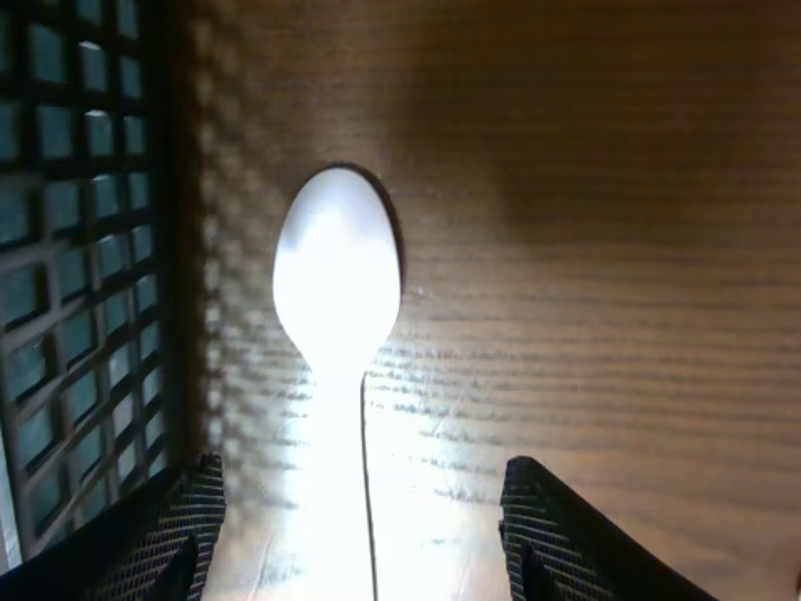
**Question:** to get to the white plastic spoon located at [339, 284], which way does the gripper go and how far on each axis
Reply in plain English.
**Answer:** 0.006 metres to the left, 0.014 metres up and 0.063 metres forward to reach the white plastic spoon located at [339, 284].

